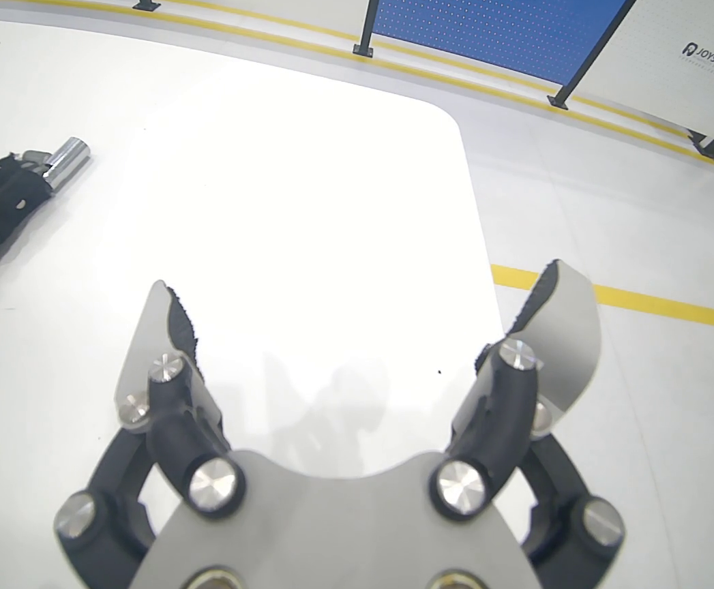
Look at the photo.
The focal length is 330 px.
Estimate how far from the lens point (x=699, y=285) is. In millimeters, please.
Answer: 1552
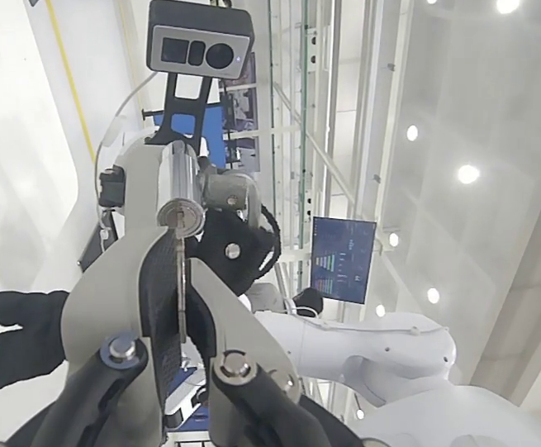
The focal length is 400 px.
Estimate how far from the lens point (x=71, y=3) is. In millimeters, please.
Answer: 2834
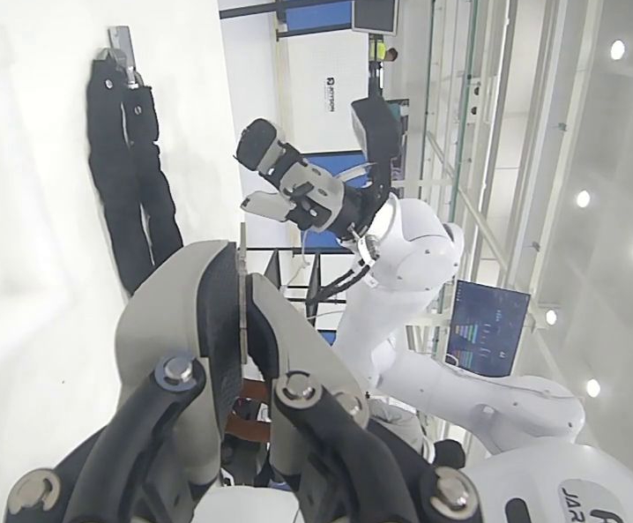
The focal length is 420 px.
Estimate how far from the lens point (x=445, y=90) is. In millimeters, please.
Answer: 5221
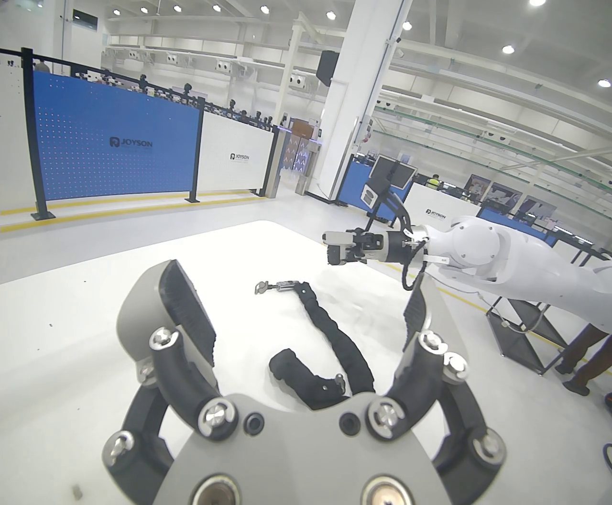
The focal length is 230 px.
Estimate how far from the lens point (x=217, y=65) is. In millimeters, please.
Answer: 5031
